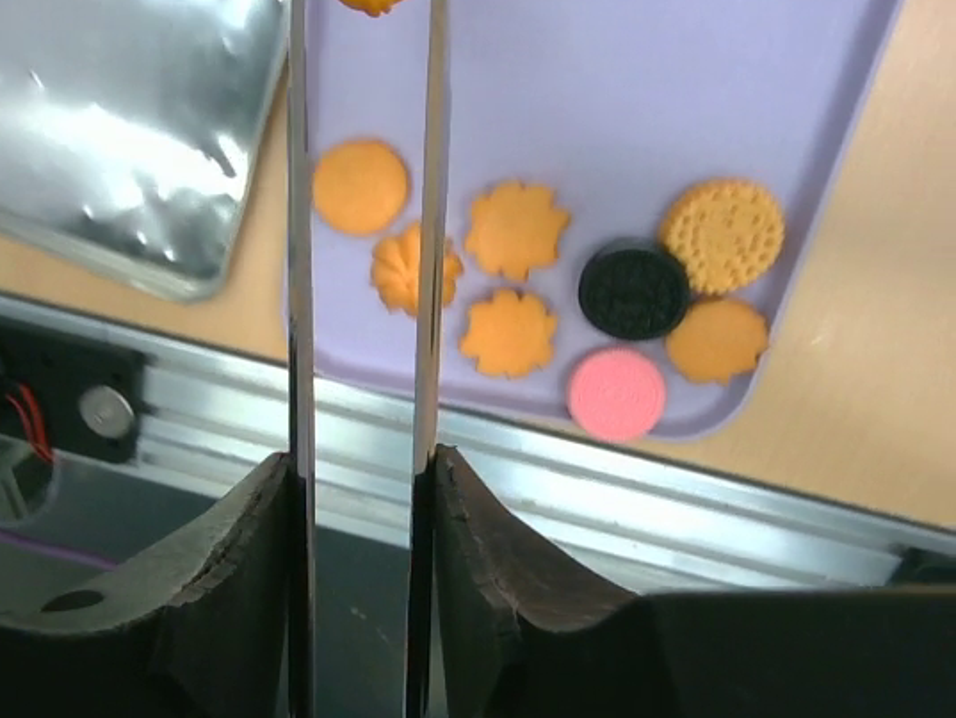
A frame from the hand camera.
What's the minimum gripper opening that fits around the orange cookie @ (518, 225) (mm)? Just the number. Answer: 38
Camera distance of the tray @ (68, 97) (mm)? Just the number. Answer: 319
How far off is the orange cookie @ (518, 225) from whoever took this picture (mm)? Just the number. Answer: 300
